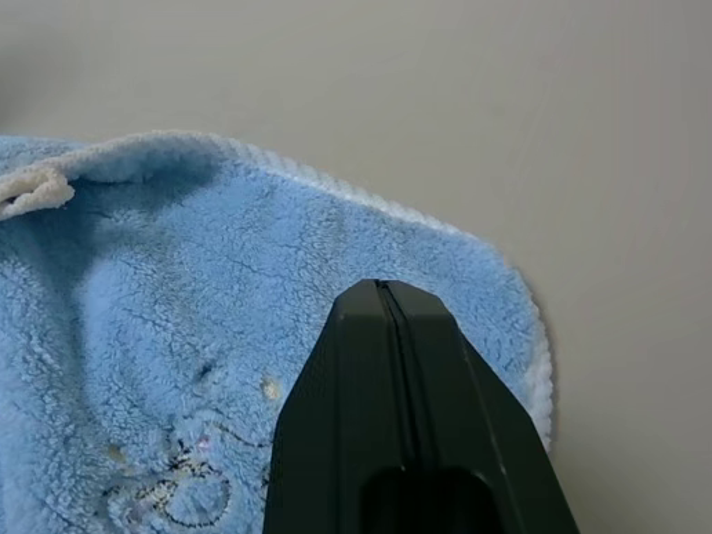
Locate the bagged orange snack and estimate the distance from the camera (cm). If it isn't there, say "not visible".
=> not visible
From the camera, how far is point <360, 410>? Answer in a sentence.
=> From where the picture was taken, point <360, 410> is about 6.4 cm away.
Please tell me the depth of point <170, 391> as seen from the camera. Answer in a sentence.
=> Judging by eye, point <170, 391> is 12.3 cm from the camera.
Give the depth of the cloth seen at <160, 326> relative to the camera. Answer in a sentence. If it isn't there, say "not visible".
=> The distance from the camera to the cloth seen at <160, 326> comes out to 13.2 cm.
